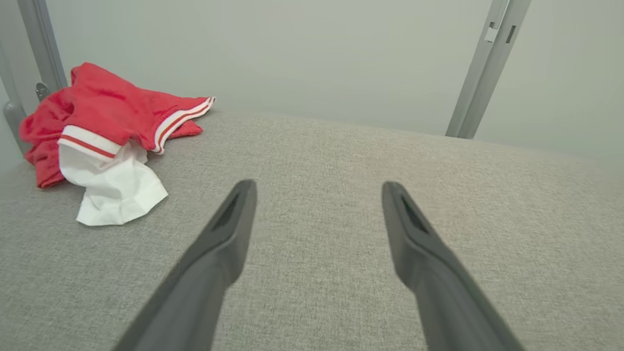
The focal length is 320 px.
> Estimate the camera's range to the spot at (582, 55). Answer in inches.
The spot at (582, 55) sits about 25.8 inches away.
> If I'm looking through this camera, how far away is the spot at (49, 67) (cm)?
The camera is 74.8 centimetres from the spot at (49, 67).
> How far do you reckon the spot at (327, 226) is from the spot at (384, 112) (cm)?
My estimate is 55.4 centimetres.
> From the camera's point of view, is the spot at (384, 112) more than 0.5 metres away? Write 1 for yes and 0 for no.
1
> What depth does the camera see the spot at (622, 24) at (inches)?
Maybe 24.2 inches.
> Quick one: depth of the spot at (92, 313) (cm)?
Close to 18.7 centimetres.
